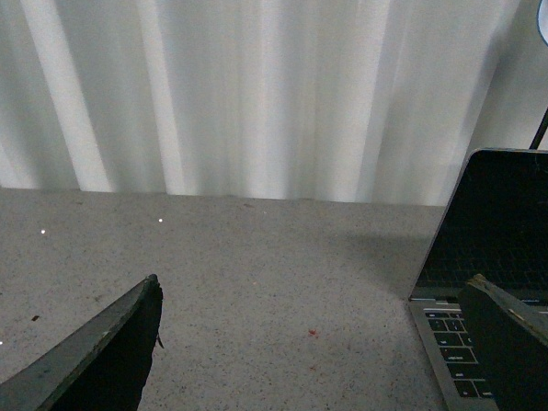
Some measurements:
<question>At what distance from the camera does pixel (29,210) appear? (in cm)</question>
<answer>60.3cm.</answer>
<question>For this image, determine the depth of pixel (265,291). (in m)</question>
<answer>0.449m.</answer>
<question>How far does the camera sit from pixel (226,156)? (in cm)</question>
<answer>63.8cm.</answer>
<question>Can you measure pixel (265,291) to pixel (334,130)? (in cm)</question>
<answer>28.7cm.</answer>
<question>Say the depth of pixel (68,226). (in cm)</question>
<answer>56.5cm.</answer>
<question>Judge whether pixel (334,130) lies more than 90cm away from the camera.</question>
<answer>Nope.</answer>
